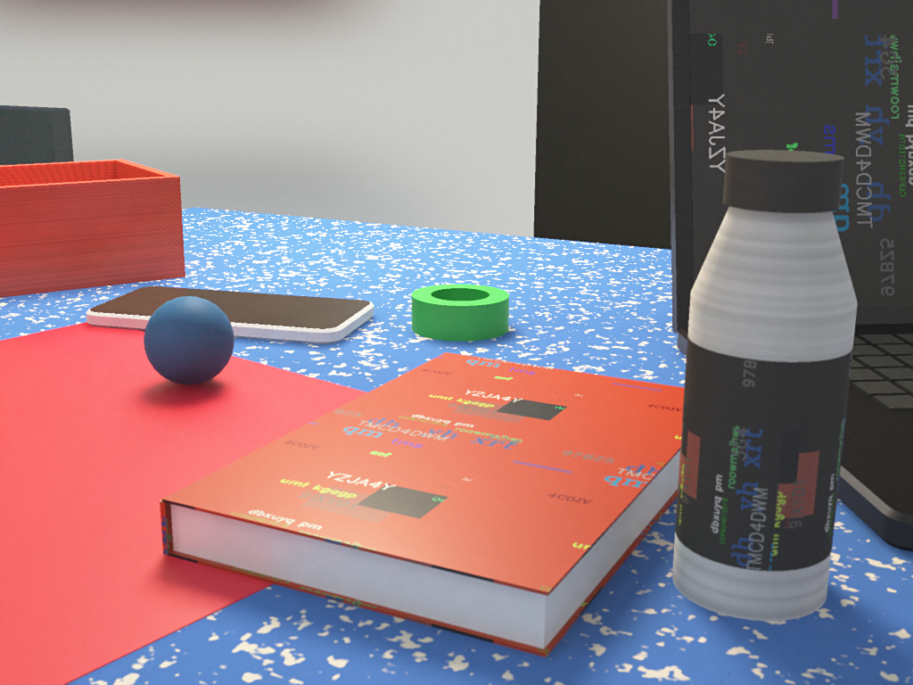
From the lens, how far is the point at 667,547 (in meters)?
0.353

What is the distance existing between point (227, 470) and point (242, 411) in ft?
0.378

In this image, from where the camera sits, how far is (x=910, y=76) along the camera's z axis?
0.582m

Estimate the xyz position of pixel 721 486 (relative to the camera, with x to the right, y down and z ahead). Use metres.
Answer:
(0.072, 0.039, 0.304)

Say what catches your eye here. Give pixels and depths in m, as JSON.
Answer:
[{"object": "ball", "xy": [188, 340], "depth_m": 0.488}, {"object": "bottle", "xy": [766, 392], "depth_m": 0.292}]

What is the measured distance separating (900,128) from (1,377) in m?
0.462

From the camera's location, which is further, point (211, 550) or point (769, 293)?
point (211, 550)

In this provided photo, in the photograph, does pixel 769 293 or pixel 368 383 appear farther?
pixel 368 383

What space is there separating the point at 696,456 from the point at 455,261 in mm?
497

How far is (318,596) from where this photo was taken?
0.320 metres

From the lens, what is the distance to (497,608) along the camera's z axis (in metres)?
0.295

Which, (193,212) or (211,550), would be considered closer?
(211,550)

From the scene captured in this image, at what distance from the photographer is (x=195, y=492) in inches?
13.52

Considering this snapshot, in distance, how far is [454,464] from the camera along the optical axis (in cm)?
36.8

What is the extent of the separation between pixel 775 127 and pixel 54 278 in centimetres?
43.1

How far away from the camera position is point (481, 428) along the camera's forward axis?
402mm

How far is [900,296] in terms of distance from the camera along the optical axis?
1.911 feet

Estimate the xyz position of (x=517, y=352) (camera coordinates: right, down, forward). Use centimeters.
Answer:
(3.1, 0.5, 56.7)
